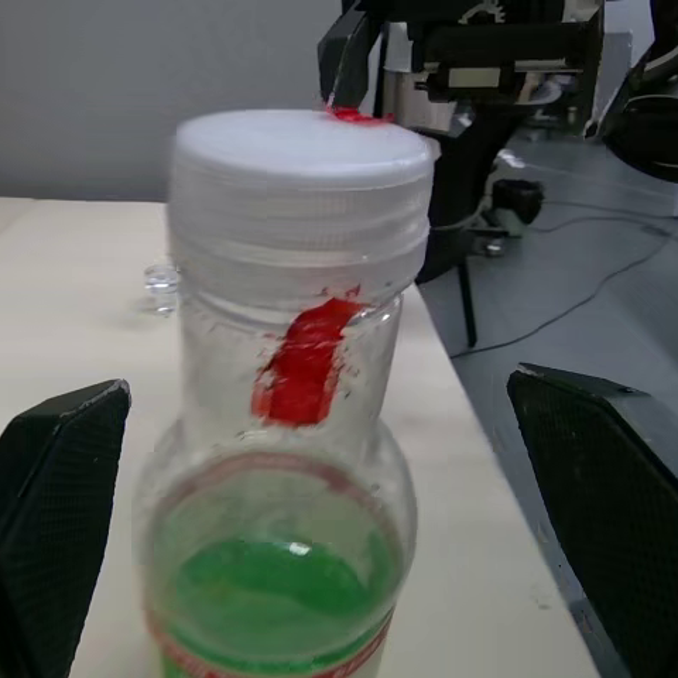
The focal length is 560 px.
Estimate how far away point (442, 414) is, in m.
0.332
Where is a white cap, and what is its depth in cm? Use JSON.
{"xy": [253, 236], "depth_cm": 6.4}
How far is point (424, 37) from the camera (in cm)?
23.5
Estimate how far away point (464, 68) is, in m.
0.232
